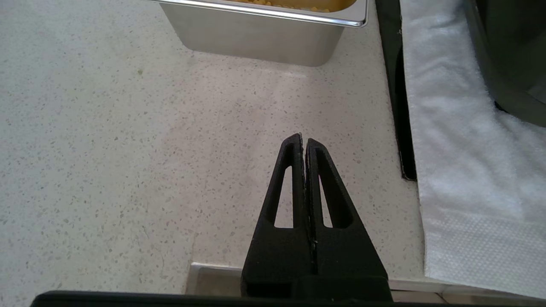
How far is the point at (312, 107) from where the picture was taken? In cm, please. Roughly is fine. about 32 cm
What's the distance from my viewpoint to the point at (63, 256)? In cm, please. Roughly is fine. about 25 cm
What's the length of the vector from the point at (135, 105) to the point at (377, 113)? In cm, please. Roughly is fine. about 28 cm
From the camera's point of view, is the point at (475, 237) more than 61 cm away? no
